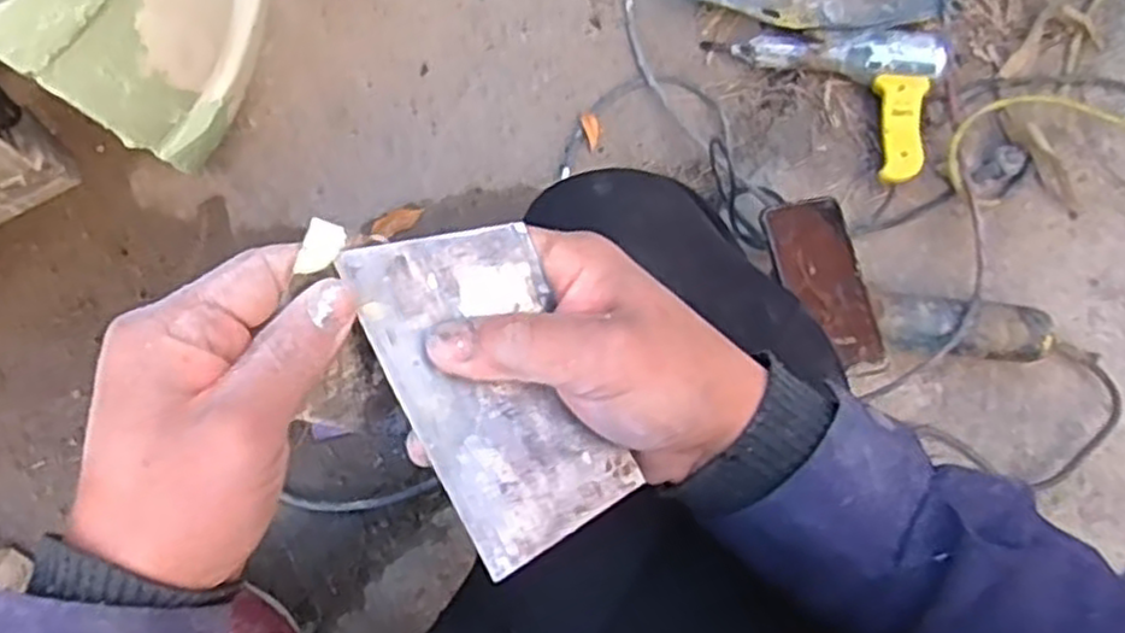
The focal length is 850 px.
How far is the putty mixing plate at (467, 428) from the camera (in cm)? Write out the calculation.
Endpoints: (386, 242), (536, 560)
Physical span ~ 13.5 cm
Span in the image = sqrt((536 - 386)**2 + (560 - 242)**2) = 352 px
Depth = focal length * physical span / span in the image = 850 * 13.5 / 352 = 32.6 cm
